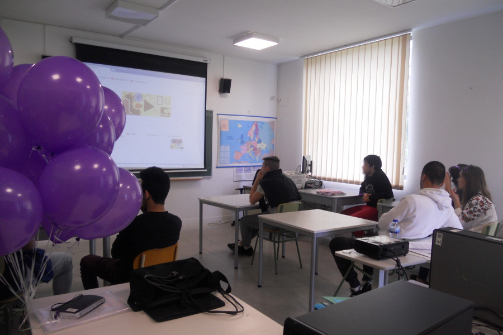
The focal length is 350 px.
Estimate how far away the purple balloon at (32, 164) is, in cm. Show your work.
Opposite edges: (42, 154), (28, 178)
Actual span ≈ 12.1 cm
Span in pixels = √((42 - 28)² + (178 - 154)²) = 28 px
Distance from the camera = focal length × actual span / span in pixels = 350 × 12.1 / 28 = 151.2 cm
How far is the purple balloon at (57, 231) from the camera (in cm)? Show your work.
Opposite edges: (42, 220), (75, 237)
Actual span ≈ 16.7 cm
Span in pixels = √((75 - 42)² + (237 - 220)²) = 37 px
Distance from the camera = focal length × actual span / span in pixels = 350 × 16.7 / 37 = 158.0 cm
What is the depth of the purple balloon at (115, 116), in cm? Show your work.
Opposite edges: (102, 86), (121, 135)
Actual span ≈ 29.8 cm
Span in pixels = √((121 - 102)² + (135 - 86)²) = 53 px
Distance from the camera = focal length × actual span / span in pixels = 350 × 29.8 / 53 = 196.8 cm
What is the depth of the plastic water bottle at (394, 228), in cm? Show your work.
Opposite edges: (396, 219), (393, 237)
Actual span ≈ 14.2 cm
Span in pixels = √((396 - 393)² + (237 - 219)²) = 18 px
Distance from the camera = focal length × actual span / span in pixels = 350 × 14.2 / 18 = 276.1 cm
